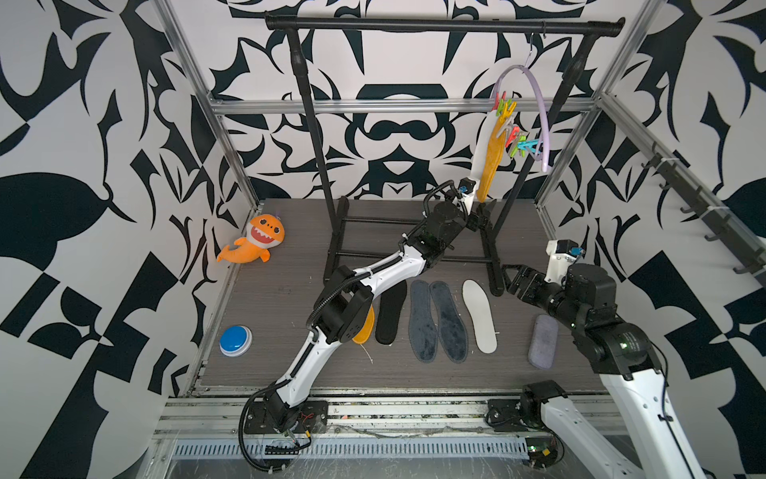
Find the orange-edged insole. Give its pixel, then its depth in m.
(476, 298), 0.960 m
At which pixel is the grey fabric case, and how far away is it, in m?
(543, 345), 0.837 m
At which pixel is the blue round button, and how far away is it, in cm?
(237, 339), 86.3 cm
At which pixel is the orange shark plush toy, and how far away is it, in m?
(263, 231), 1.025 m
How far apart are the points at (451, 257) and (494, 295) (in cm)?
22.2
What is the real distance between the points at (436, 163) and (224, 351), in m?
0.926
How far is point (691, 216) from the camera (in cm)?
66.7
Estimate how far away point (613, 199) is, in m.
0.882
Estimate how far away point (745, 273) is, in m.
0.537
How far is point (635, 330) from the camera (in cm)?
45.7
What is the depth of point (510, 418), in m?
0.748
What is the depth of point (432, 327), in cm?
90.2
